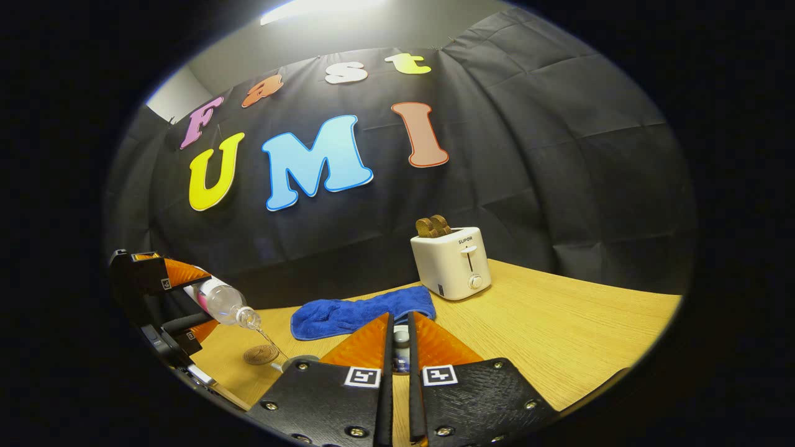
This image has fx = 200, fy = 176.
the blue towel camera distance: 41.4 centimetres
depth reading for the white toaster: 40.7 centimetres
